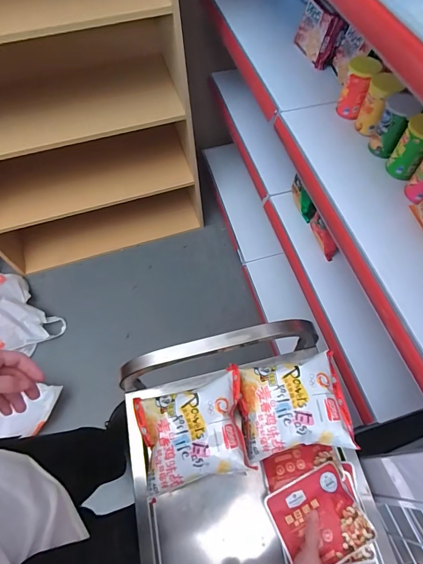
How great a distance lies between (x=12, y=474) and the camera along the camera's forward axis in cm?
43.4

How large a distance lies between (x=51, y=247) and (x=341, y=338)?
4.280 feet

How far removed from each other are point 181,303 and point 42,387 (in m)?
0.651

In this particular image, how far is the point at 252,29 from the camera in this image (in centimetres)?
111.6

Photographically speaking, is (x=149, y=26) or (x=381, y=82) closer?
(x=381, y=82)

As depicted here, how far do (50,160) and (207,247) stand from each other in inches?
30.92

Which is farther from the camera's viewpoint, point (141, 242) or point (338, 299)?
point (141, 242)

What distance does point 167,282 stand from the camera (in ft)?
5.476

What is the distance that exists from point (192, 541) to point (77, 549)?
1.016 metres

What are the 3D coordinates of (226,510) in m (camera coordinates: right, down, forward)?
(0.054, 0.805, 1.256)

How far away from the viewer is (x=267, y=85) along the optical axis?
114.0 centimetres

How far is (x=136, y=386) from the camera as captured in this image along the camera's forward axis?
0.713 m

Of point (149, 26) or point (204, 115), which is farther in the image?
point (204, 115)

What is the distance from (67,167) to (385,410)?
122.4 cm

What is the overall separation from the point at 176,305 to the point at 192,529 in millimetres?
853

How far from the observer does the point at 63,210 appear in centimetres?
138.9

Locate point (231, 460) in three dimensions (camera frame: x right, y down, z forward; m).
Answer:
(0.029, 0.260, 0.515)

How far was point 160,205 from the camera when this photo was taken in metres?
1.608

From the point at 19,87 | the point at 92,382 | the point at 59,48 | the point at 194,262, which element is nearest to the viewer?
the point at 59,48

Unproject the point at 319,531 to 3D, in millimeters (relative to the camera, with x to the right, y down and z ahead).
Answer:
(163, 375, 533)

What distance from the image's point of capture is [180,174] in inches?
53.97

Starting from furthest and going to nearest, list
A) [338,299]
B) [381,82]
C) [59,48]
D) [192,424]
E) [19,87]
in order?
[19,87]
[59,48]
[338,299]
[381,82]
[192,424]

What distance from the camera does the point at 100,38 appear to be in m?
1.166
